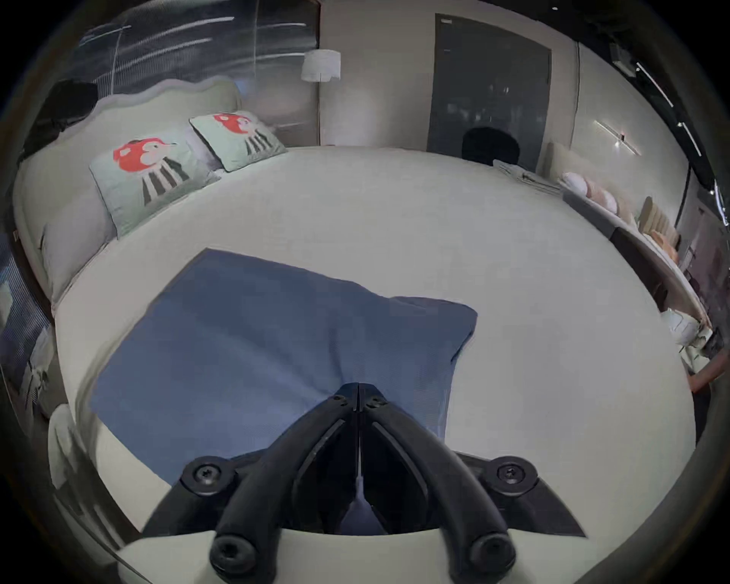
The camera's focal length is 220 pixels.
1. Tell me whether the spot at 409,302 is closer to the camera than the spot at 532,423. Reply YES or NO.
NO
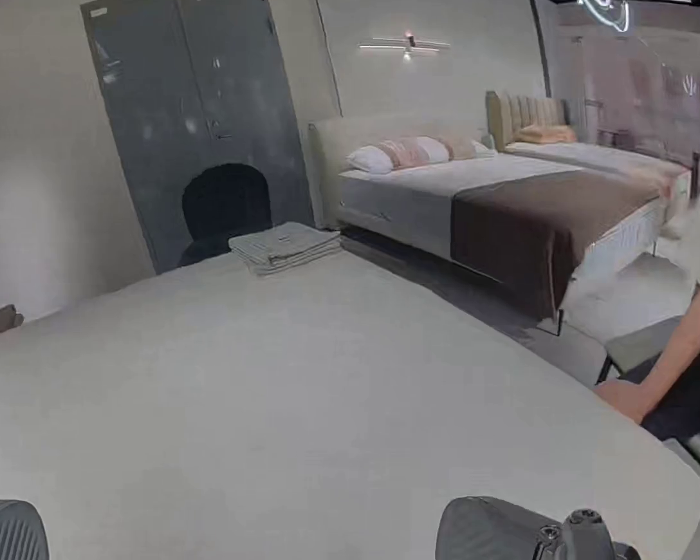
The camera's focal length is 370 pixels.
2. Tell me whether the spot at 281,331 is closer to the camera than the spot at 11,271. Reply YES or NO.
YES
